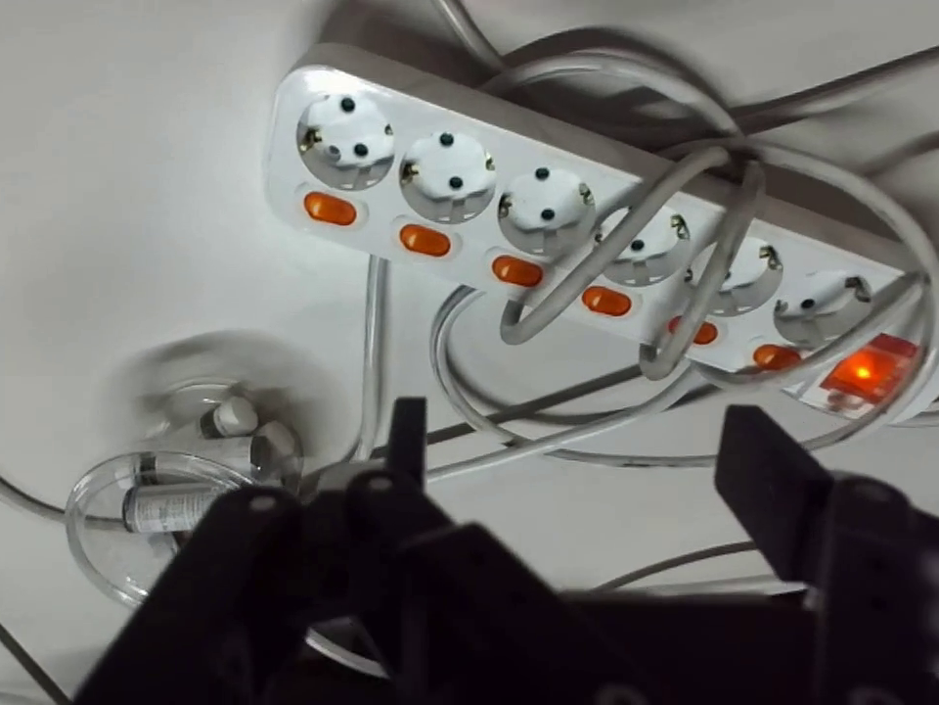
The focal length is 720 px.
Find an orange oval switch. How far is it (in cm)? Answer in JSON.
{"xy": [328, 209], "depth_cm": 30.1}
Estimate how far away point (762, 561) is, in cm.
46.7
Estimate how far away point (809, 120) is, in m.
0.32
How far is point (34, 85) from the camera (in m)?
0.33
